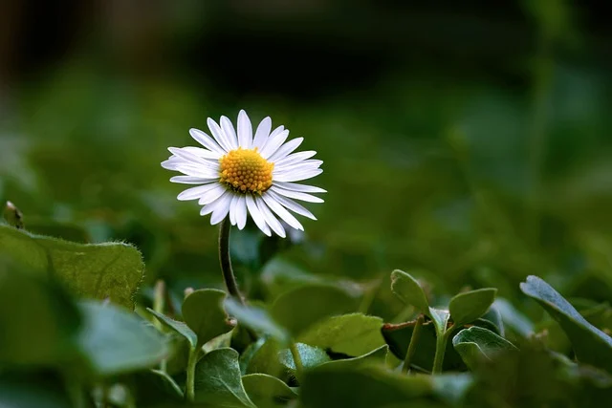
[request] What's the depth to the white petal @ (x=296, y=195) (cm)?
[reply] 16.1
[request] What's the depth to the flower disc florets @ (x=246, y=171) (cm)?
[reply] 15.8
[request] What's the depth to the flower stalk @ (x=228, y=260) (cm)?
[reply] 15.8
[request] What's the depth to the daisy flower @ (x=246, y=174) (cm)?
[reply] 15.7
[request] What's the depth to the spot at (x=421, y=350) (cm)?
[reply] 16.1
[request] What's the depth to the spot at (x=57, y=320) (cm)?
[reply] 12.3
